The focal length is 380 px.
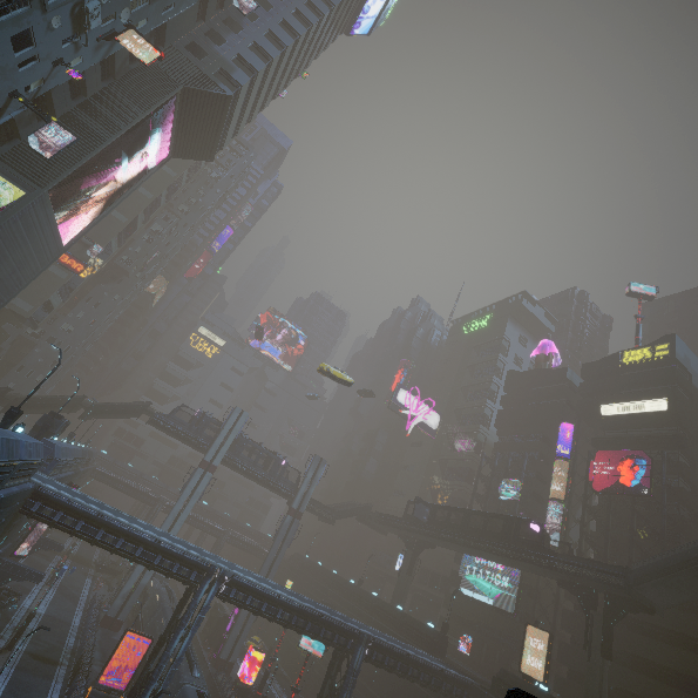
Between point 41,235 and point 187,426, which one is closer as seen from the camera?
point 41,235

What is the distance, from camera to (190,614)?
83.8ft

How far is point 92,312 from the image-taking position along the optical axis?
6661cm

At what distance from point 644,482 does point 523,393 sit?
2478 centimetres

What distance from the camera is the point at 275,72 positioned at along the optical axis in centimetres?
4124

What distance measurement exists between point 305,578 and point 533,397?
49776 millimetres

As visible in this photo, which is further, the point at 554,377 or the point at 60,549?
the point at 554,377

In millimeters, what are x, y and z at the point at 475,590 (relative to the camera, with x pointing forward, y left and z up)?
(51110, -16999, -32360)

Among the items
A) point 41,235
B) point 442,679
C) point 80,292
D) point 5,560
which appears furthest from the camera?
point 80,292

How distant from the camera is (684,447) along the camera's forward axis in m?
42.0

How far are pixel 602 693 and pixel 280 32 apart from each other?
67.6m

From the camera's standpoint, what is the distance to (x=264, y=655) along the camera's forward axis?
5879 centimetres

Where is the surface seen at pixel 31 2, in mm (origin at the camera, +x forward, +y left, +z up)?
(17607, 15231, 16597)

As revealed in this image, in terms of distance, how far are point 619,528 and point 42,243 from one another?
207ft

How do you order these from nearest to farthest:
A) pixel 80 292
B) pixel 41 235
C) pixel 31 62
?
pixel 31 62 → pixel 41 235 → pixel 80 292

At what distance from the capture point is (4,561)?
101ft

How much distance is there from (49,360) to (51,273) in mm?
19338

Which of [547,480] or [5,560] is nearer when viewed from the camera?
[5,560]

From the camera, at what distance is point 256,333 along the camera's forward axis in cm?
7804

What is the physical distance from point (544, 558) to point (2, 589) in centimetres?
4928

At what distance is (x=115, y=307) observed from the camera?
226ft

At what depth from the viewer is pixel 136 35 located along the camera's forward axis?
25.3 metres

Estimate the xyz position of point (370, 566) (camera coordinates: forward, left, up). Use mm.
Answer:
(77664, -4310, -44232)
